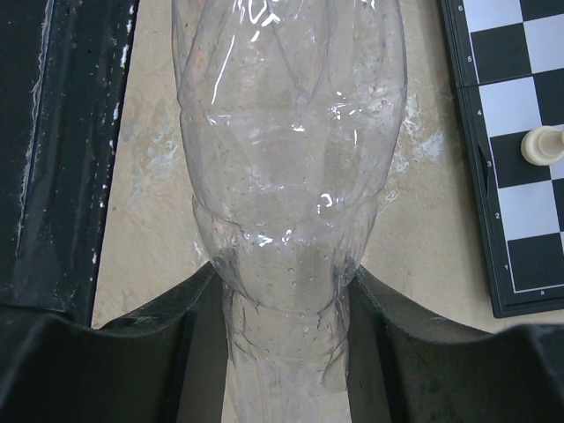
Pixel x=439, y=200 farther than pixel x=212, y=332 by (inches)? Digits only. 6.1
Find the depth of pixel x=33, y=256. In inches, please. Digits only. 10.5
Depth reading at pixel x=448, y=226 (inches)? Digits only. 10.0
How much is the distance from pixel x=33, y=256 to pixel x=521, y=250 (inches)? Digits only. 14.1
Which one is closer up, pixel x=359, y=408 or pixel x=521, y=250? pixel x=359, y=408
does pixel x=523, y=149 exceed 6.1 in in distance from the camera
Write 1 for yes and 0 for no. 1
